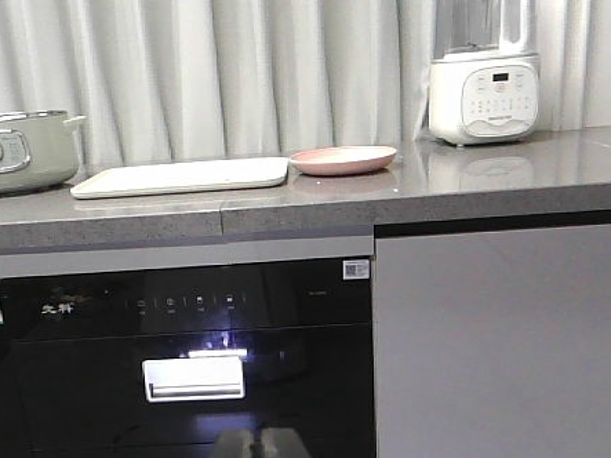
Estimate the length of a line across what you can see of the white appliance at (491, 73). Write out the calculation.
Actual size ≈ 20.3 cm
Edge pixels: (431, 73), (538, 73)
Size in the image = 538 - 431 = 107 px
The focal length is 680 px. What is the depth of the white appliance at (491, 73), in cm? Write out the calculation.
Distance = focal length · actual size / size in the image = 680 · 20.3 / 107 = 129.0 cm
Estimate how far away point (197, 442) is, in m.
1.183
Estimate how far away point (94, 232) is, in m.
1.036
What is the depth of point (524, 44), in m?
1.391
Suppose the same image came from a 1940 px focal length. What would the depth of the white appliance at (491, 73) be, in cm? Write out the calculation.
Distance = focal length · actual size / size in the image = 1940 · 20.3 / 107 = 368.1 cm
